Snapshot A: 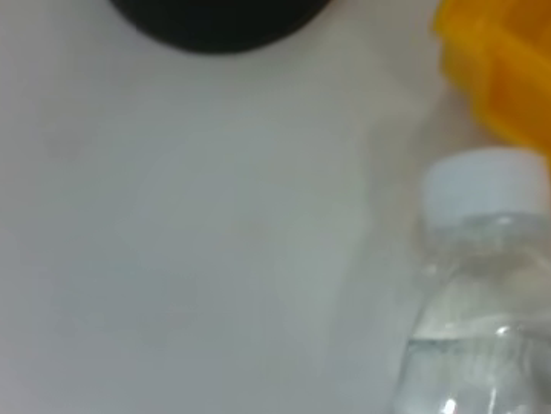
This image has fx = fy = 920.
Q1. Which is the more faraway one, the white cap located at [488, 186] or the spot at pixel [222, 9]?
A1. The spot at pixel [222, 9].

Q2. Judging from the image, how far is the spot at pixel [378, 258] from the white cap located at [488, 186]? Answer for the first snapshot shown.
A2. 4.7 centimeters.

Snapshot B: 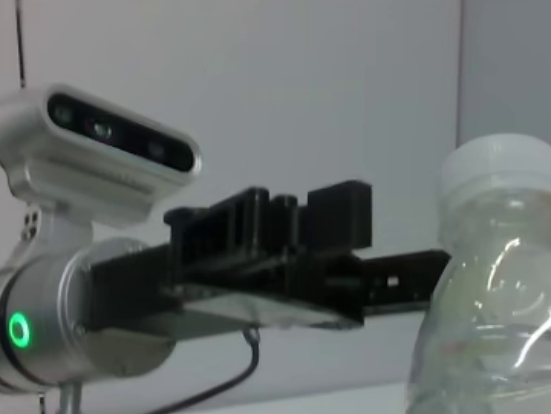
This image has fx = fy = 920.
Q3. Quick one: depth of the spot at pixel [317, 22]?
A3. 84.1 centimeters.

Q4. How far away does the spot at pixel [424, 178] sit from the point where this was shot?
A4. 90.3 centimeters.

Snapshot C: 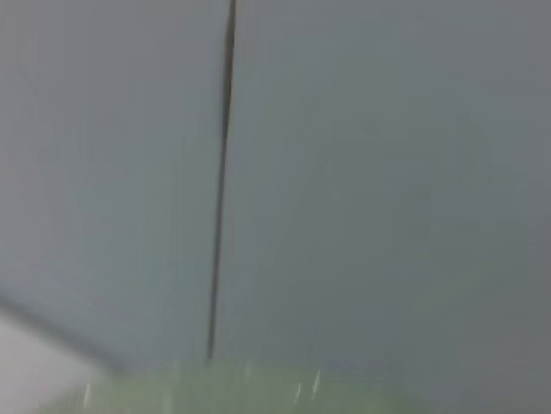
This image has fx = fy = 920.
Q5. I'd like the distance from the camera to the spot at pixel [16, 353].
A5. 56.0 centimeters.

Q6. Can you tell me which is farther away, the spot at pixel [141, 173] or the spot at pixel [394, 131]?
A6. The spot at pixel [141, 173].

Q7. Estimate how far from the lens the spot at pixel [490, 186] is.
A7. 36.6 centimeters.

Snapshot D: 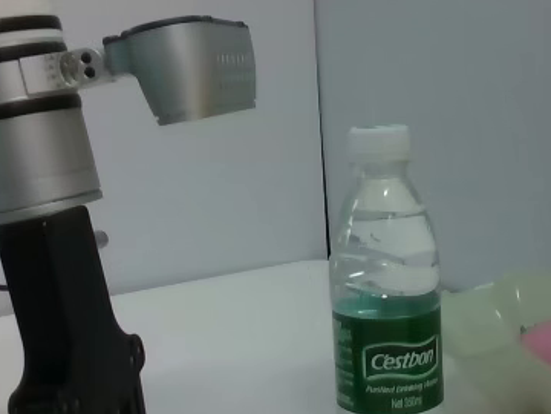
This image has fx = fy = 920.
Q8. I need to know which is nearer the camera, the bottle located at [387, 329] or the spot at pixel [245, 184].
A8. The bottle located at [387, 329].

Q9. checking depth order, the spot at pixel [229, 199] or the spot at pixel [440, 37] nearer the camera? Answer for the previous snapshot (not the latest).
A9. The spot at pixel [440, 37].

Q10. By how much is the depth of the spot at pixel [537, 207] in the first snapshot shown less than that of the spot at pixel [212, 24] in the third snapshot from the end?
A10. 58.8 centimeters.

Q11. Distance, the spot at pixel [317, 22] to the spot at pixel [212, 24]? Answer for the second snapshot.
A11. 9.8 centimeters.

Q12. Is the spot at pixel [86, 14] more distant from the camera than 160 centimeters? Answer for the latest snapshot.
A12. No.

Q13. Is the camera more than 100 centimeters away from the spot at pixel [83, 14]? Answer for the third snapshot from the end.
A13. No.

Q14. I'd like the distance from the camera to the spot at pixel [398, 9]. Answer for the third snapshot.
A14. 37.1 centimeters.

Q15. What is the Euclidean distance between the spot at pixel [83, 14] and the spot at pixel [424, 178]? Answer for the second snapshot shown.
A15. 35.1 centimeters.

